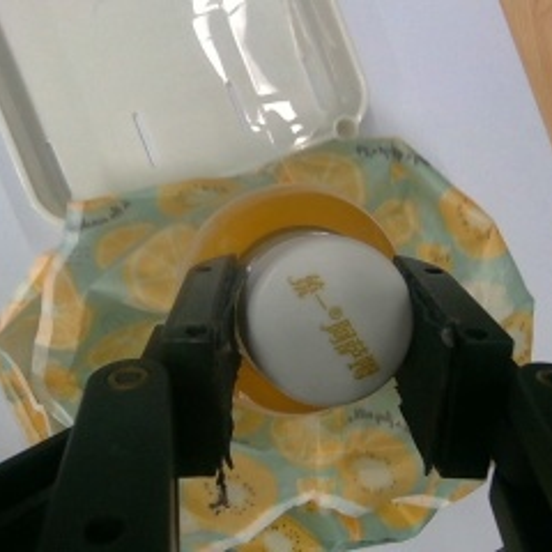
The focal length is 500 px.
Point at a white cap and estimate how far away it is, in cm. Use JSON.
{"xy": [327, 323], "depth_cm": 9.3}
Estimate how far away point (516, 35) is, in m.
0.387
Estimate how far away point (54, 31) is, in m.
0.296
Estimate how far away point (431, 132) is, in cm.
35.4
